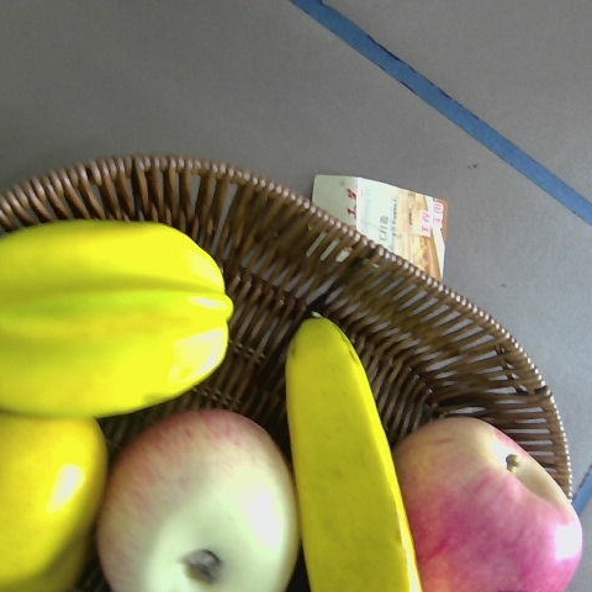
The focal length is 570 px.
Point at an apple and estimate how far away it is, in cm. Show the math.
Position in the image: (199, 517)
Edges: (102, 500), (295, 500)
Size in pixels = 295 − 102 = 193 px
True size ≈ 6.9 cm
Depth = focal length × true size ÷ size in pixels = 570 × 6.9 ÷ 193 = 20.4 cm
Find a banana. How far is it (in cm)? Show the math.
Position in the image: (357, 542)
Edges: (294, 467), (390, 450)
Size in pixels = √((390 − 294)² + (467 − 450)²) = 97 px
True size ≈ 3.6 cm
Depth = focal length × true size ÷ size in pixels = 570 × 3.6 ÷ 97 = 21.2 cm
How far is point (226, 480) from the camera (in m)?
0.20
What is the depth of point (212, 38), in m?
0.26
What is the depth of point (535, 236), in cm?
30.3
